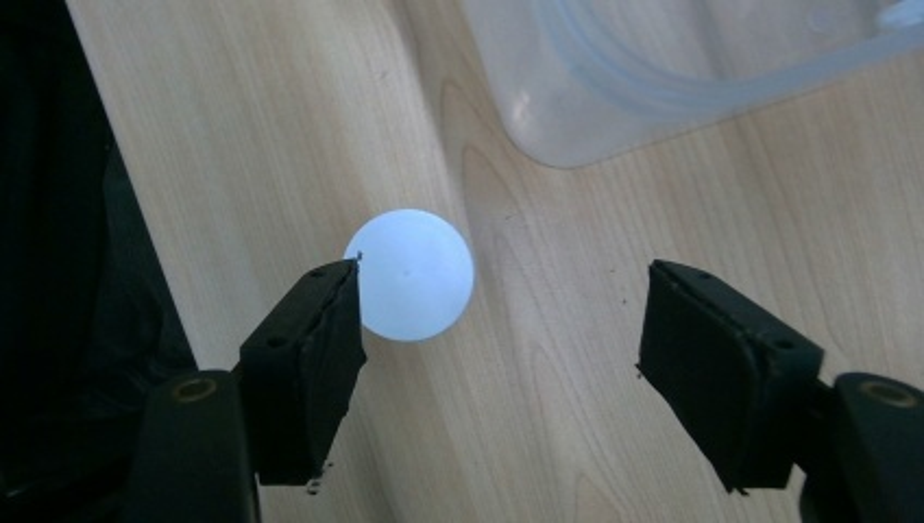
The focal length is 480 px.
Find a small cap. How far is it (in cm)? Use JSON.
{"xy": [417, 271], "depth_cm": 14.1}
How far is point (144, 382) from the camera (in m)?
0.32
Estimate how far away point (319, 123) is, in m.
0.19
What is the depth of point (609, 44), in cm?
20.1
